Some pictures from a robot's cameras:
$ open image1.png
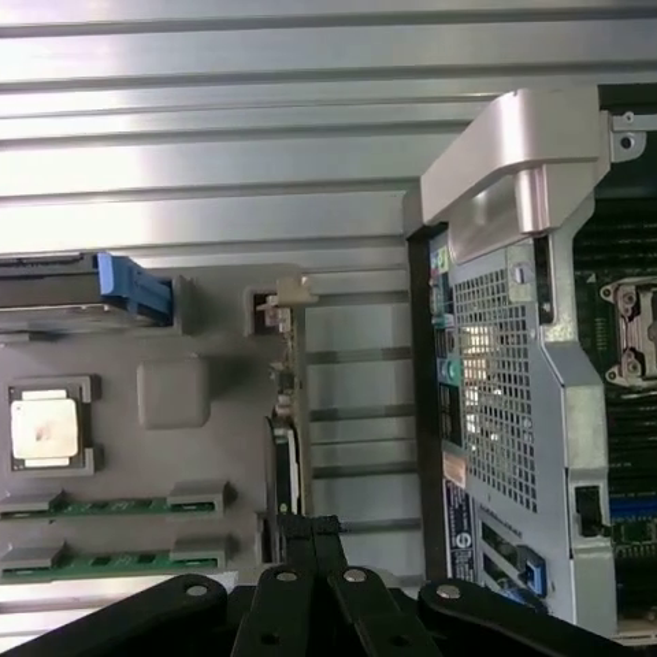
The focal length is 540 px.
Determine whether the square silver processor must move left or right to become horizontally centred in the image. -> right
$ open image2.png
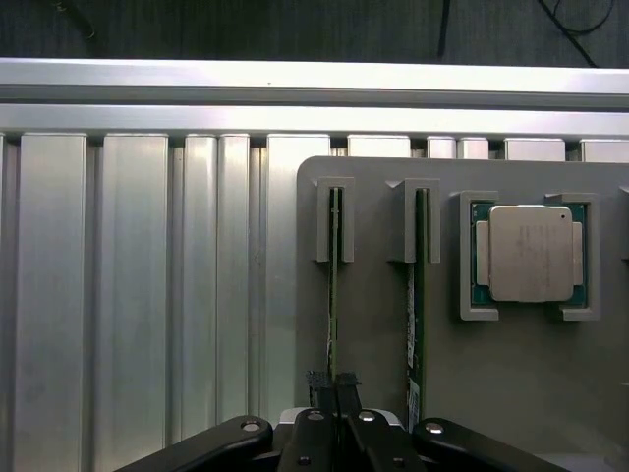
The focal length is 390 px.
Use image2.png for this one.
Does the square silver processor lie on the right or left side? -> right
